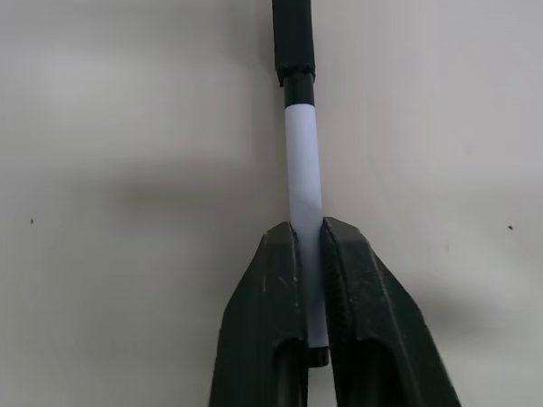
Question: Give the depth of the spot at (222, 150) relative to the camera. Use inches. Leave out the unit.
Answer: 4.2

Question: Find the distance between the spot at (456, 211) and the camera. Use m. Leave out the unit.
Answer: 0.105

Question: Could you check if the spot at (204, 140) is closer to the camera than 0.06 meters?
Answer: Nope.

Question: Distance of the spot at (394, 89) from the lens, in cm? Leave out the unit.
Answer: 11.0

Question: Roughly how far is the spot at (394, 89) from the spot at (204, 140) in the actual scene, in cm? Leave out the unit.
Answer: 6.1

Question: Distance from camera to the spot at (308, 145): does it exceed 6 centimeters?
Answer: Yep.

